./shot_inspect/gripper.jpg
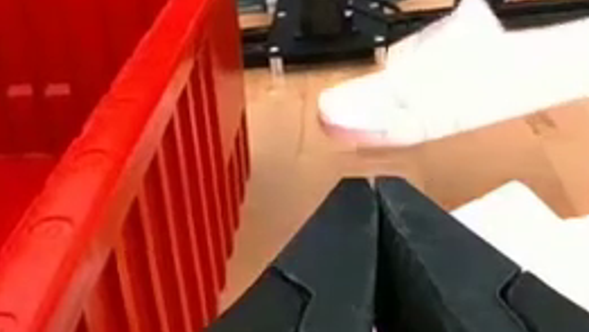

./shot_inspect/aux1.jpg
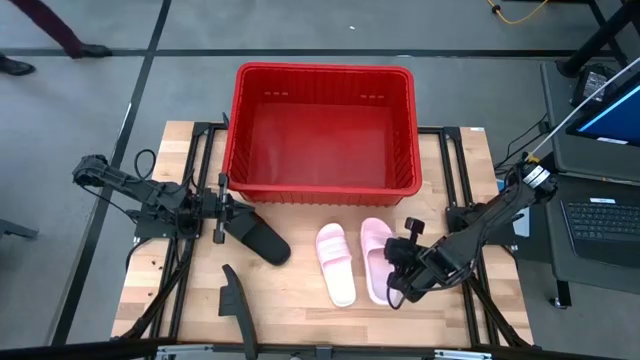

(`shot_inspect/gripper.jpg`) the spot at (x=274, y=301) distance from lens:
68 mm.
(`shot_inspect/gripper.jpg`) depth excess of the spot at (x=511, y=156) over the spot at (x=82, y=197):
382 mm.
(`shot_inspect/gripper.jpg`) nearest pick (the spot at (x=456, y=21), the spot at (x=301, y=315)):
The spot at (x=301, y=315).
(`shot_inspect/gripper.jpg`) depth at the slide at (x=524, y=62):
423 mm.
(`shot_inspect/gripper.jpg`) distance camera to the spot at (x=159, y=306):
276 mm.
